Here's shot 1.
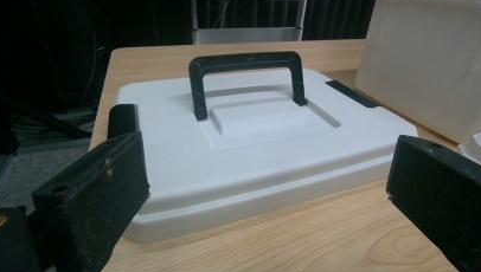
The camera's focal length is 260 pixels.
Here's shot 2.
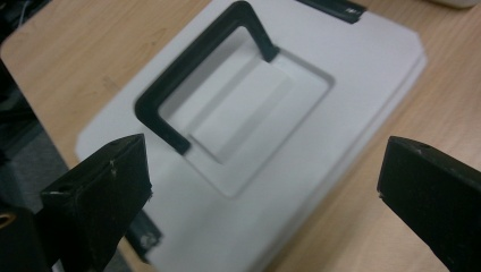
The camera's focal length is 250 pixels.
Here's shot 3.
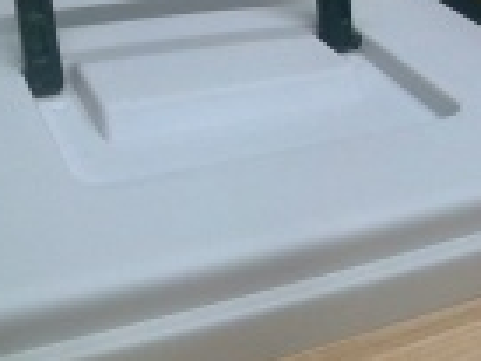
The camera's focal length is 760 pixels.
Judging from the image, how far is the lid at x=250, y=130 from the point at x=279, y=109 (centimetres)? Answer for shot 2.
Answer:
2.7 centimetres.
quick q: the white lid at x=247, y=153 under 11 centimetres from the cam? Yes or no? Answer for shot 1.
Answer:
No.
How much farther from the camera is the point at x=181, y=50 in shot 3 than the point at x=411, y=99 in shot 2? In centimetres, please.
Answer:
5.2 centimetres.
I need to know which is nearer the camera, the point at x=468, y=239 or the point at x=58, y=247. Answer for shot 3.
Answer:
The point at x=58, y=247.
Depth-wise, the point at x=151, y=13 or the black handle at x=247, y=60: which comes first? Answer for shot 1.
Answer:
The black handle at x=247, y=60.
